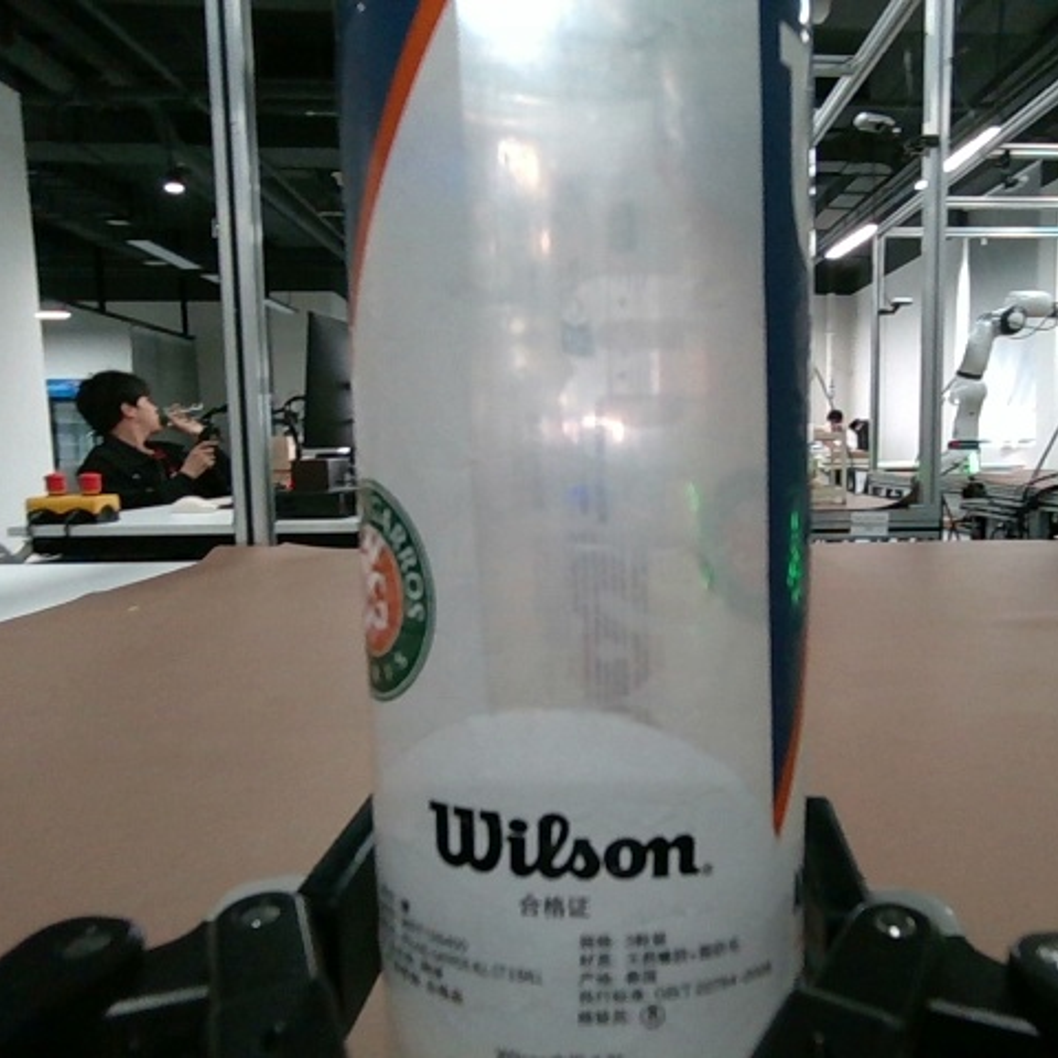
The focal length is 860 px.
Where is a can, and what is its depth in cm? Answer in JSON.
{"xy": [576, 214], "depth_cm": 10.4}
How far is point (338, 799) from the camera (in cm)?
33.7
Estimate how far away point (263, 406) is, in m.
1.123
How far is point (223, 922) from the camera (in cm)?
11.0
